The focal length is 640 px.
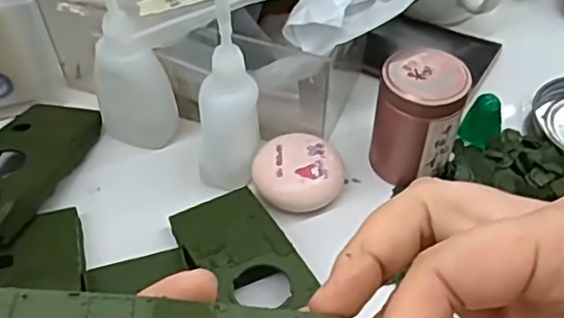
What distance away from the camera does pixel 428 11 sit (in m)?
0.450

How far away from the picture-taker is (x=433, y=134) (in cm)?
32.5

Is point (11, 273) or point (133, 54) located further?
point (133, 54)

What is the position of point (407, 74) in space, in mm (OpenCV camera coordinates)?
(64, -43, 324)

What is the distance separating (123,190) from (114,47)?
77mm

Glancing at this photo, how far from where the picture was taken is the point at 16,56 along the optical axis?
373 mm

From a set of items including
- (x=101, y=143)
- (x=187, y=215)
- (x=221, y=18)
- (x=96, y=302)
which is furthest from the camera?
(x=101, y=143)

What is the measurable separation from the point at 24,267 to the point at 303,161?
145 millimetres

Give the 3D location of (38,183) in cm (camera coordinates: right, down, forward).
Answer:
(-12.3, 1.2, 32.7)

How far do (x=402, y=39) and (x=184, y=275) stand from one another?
305 mm

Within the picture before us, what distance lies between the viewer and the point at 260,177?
339mm

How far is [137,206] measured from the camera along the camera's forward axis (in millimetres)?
344

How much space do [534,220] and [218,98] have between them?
0.644 feet

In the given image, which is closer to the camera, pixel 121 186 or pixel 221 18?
pixel 221 18

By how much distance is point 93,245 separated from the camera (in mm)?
328

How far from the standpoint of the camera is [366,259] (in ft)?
0.589

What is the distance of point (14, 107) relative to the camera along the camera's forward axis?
1.297 ft

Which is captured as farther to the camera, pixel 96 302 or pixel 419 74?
pixel 419 74

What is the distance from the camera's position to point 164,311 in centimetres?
16.3

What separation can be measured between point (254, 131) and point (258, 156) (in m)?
0.014

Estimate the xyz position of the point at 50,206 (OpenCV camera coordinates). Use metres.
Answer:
(-0.124, 0.026, 0.346)

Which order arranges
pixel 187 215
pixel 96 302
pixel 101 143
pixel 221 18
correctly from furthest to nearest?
1. pixel 101 143
2. pixel 187 215
3. pixel 221 18
4. pixel 96 302

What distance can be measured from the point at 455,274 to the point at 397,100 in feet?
0.563
